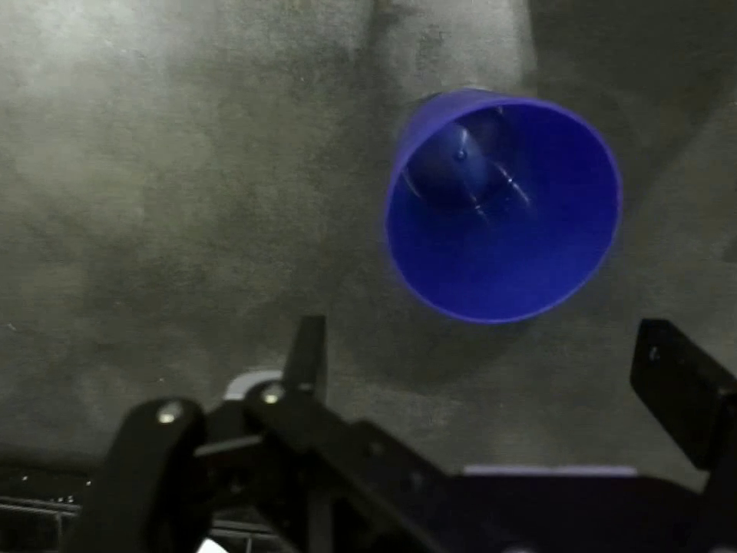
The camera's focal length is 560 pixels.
What is the distance between the camera and the dark blue cup at [507, 254]?
(A) 0.51 m
(B) 0.24 m
(C) 0.11 m
(D) 1.09 m
B
Is the camera more than 0.3 m away from point [294, 412]?
(A) Yes
(B) No
B
Tell me how far into the scene point [511, 280] sits, measured from the camera.
(A) 0.22 m
(B) 0.10 m
(C) 0.49 m
A
Depth to point [584, 526], please.
(A) 0.21 m
(B) 0.08 m
(C) 0.13 m
B
Please verify whether the lens is less than 0.6 m from point [431, 233].
(A) No
(B) Yes
B
